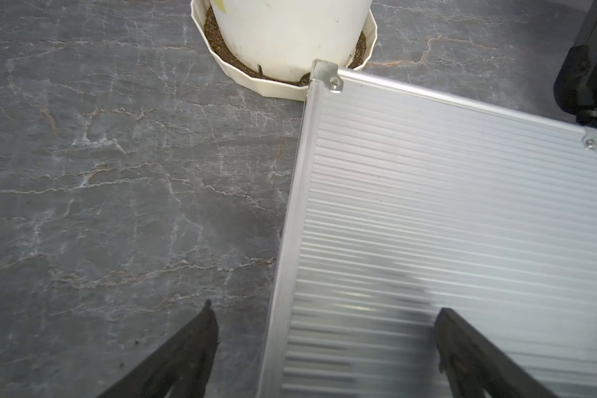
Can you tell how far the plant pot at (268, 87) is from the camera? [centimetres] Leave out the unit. 18.4
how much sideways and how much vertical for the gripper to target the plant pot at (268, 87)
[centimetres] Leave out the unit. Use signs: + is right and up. [-4.3, 8.0]
